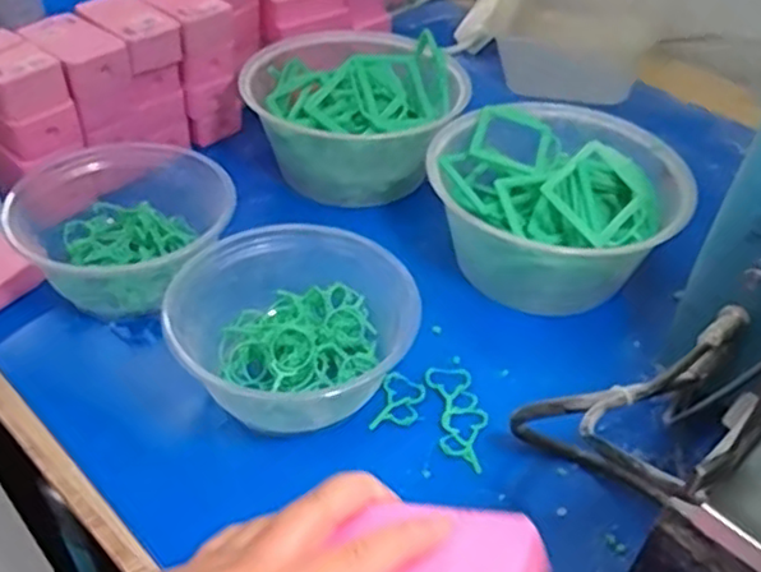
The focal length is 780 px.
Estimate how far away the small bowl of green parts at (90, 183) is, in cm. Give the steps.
Edge pixels: (205, 155), (66, 299)
True span ≈ 13.2 cm
Span in pixels = √((205 − 66)² + (299 − 155)²) = 200 px
Distance = focal length × true span / span in pixels = 780 × 13.2 / 200 = 51.5 cm
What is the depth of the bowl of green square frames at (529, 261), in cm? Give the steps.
Edge pixels: (432, 188), (698, 188)
True span ≈ 18.0 cm
Span in pixels = 698 − 432 = 266 px
Distance = focal length × true span / span in pixels = 780 × 18.0 / 266 = 52.8 cm
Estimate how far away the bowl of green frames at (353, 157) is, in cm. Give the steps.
Edge pixels: (239, 91), (471, 91)
True span ≈ 18.0 cm
Span in pixels = 471 − 239 = 232 px
Distance = focal length × true span / span in pixels = 780 × 18.0 / 232 = 60.5 cm
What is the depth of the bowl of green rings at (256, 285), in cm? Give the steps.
Edge pixels: (161, 325), (420, 325)
True span ≈ 15.0 cm
Span in pixels = 420 − 161 = 259 px
Distance = focal length × true span / span in pixels = 780 × 15.0 / 259 = 45.2 cm
